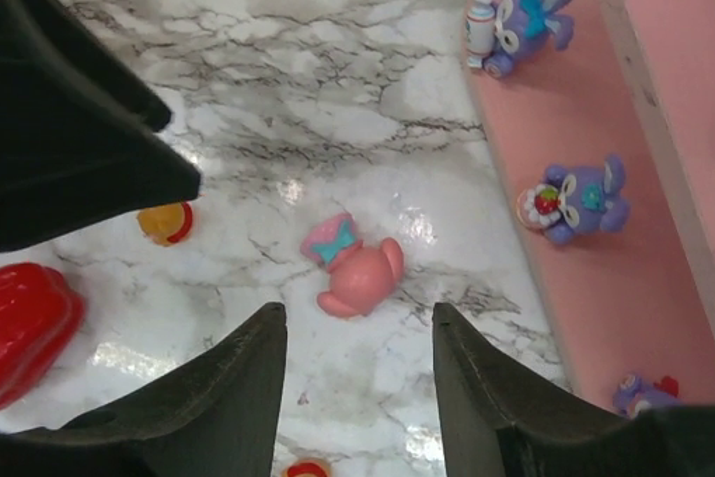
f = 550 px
The jaws are nearer to one of the pink toy near <366, 275> and the glossy red pepper, namely the pink toy.
